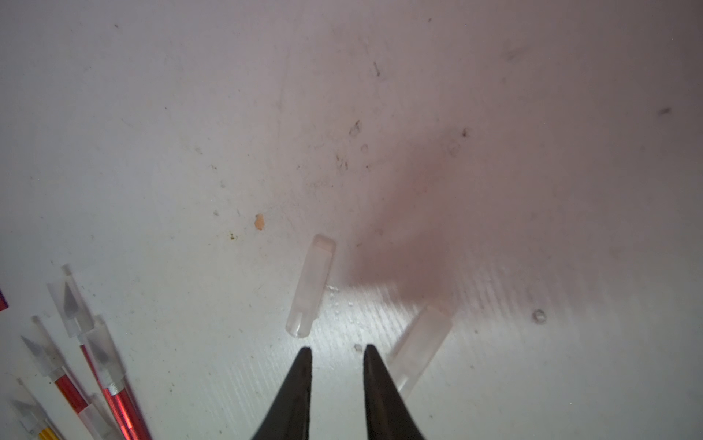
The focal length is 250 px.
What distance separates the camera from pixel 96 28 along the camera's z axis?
0.13 metres

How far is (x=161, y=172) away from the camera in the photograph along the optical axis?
0.14 m

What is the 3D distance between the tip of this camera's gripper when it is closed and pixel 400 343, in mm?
37

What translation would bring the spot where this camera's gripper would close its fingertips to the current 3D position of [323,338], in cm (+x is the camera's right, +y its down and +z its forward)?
(-0.9, 0.8, 3.5)

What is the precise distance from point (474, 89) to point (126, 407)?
295 mm

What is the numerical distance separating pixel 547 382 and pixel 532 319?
0.03m

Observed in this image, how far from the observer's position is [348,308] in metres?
0.12

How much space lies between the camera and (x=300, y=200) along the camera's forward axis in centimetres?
11.8

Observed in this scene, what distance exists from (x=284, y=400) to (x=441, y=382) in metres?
0.08

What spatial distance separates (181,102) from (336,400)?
0.17 m

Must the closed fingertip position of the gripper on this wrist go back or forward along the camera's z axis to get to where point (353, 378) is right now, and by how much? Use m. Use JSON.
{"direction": "forward", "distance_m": 0.035}

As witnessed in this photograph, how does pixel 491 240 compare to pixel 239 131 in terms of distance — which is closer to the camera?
pixel 491 240

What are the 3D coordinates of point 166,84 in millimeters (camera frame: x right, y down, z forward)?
(-89, -65, 126)

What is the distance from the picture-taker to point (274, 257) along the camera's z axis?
0.422 ft

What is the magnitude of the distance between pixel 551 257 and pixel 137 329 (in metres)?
0.24

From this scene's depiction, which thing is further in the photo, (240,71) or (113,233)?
(113,233)

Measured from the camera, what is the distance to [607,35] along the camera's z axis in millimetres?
77

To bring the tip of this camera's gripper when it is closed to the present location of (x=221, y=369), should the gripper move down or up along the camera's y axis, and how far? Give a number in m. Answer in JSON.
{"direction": "down", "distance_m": 0.038}

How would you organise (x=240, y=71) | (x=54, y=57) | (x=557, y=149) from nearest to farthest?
(x=557, y=149)
(x=240, y=71)
(x=54, y=57)

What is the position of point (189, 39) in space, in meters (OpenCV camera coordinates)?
(-0.072, -0.081, 0.118)

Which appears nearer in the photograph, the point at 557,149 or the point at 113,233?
the point at 557,149

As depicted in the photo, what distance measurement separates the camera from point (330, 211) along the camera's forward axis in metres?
0.12

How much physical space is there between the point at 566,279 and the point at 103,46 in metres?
0.24

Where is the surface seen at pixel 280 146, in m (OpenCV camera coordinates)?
(-0.028, -0.032, 0.115)

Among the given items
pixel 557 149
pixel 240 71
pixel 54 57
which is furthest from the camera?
pixel 54 57

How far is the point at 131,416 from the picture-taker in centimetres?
19.0

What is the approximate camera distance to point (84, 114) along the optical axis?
14.7 centimetres
